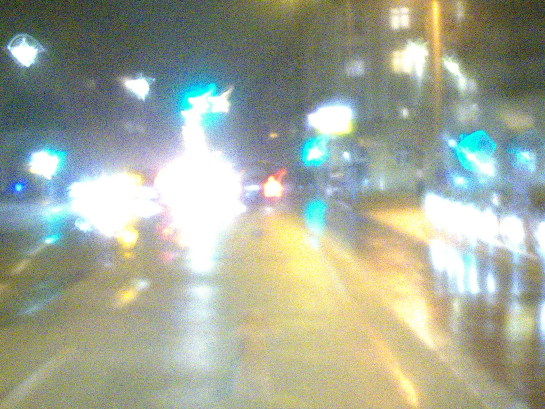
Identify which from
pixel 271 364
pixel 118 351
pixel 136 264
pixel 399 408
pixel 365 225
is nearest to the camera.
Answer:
pixel 399 408

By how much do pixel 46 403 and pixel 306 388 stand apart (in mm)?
1664

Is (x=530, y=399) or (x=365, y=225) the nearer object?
(x=530, y=399)

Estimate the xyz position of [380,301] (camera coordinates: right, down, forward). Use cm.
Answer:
(115, 102, 1236)

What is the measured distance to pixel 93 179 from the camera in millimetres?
70766

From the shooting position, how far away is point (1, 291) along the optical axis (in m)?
13.5

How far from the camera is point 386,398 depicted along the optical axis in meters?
7.37

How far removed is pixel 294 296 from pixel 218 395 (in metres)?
5.57

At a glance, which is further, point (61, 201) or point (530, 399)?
point (61, 201)

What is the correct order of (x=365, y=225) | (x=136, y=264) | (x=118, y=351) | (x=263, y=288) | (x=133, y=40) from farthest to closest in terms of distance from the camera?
(x=133, y=40) → (x=365, y=225) → (x=136, y=264) → (x=263, y=288) → (x=118, y=351)

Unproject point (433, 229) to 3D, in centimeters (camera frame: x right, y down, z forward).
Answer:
(424, 66, 3074)

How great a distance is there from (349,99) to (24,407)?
5120cm

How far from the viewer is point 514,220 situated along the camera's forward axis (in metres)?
18.7

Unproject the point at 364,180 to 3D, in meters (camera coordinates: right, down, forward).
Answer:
(4.57, -1.18, 57.76)

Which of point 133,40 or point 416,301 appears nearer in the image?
point 416,301

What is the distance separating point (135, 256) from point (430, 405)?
36.0 ft

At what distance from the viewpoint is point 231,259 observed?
1735cm

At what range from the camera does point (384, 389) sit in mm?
7639

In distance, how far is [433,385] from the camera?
7742mm

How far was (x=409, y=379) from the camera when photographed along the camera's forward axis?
791 cm

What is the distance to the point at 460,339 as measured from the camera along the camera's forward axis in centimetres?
968

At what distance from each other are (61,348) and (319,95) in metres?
55.5

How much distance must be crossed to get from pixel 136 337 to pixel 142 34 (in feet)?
183
